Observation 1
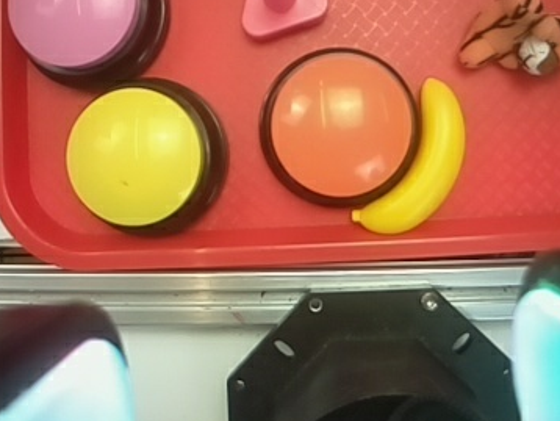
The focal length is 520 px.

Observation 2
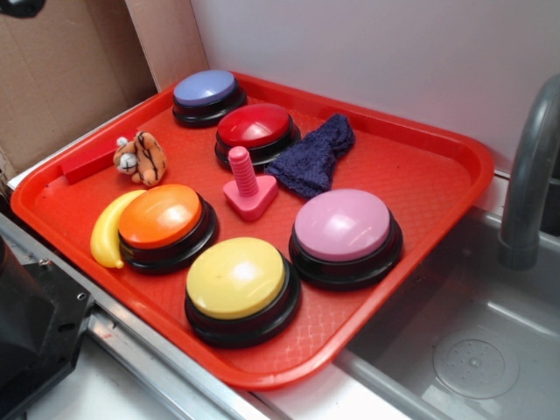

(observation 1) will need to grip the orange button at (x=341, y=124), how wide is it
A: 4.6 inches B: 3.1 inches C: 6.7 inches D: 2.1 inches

B

